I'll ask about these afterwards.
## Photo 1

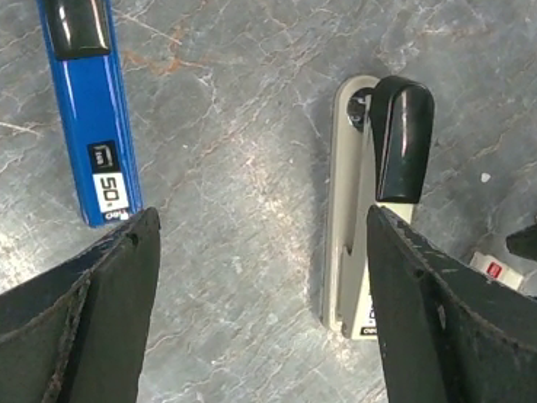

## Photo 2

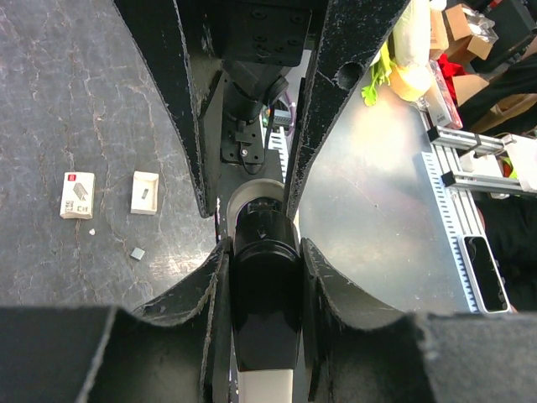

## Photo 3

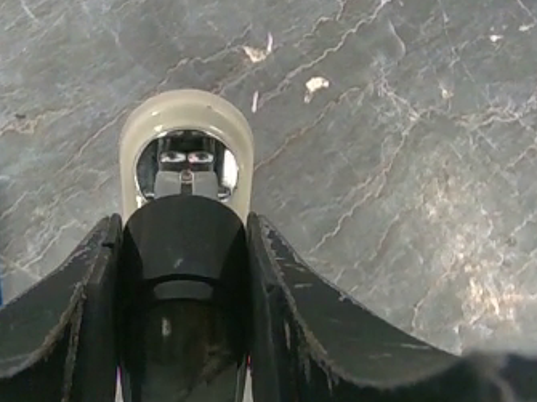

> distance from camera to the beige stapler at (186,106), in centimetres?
16.5
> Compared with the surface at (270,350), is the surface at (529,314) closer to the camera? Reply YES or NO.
NO
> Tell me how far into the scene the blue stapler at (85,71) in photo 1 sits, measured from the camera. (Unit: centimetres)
25.4
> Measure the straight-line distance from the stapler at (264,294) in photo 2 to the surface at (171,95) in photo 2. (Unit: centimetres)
7.7
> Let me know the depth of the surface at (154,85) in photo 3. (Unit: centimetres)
23.4
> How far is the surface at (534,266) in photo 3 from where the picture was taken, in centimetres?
23.7
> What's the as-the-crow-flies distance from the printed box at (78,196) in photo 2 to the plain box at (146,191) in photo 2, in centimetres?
8.0
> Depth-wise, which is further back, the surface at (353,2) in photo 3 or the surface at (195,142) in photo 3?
surface at (353,2) in photo 3
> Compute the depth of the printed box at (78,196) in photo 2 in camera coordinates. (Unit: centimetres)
37.9
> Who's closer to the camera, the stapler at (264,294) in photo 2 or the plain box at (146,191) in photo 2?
stapler
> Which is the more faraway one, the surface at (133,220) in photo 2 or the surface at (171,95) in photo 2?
surface at (133,220) in photo 2
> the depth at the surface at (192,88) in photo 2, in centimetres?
11.0
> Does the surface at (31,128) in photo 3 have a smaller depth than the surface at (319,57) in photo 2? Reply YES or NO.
NO
